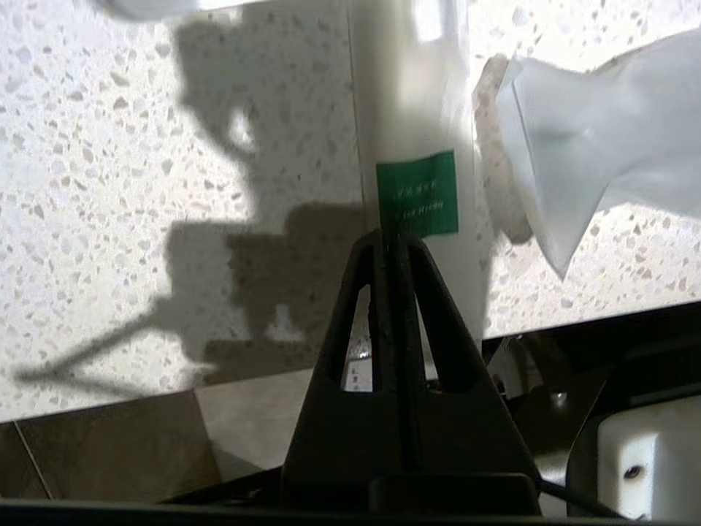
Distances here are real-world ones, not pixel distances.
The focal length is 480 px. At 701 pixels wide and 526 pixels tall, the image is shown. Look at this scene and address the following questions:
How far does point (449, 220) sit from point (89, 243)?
0.124 metres

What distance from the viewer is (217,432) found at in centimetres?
122.0

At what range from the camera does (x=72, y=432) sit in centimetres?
66.4

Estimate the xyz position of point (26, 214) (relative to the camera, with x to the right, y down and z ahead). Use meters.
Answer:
(-0.108, -0.016, 0.157)

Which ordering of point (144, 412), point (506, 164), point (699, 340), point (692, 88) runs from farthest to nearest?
point (144, 412)
point (699, 340)
point (506, 164)
point (692, 88)

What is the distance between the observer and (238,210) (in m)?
0.163

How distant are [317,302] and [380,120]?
0.069 meters

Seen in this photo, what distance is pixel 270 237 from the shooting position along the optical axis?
16.7 centimetres

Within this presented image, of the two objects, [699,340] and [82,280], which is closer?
[82,280]

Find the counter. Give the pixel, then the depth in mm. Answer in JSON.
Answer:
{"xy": [63, 183], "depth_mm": 155}

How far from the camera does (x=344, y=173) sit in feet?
0.531

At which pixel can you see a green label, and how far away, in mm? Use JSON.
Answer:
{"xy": [418, 193], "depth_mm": 157}

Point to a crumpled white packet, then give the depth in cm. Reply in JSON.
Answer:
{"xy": [619, 147], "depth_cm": 13.0}

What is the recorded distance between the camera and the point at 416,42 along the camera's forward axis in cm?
14.0

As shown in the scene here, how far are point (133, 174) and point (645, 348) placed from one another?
0.303 m

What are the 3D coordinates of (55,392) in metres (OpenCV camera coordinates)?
(-0.114, 0.050, 0.181)

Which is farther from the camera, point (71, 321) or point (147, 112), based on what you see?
point (71, 321)

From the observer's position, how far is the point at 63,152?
15.2cm

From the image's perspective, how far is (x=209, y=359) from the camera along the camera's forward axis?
181mm

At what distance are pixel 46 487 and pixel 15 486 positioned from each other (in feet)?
0.198
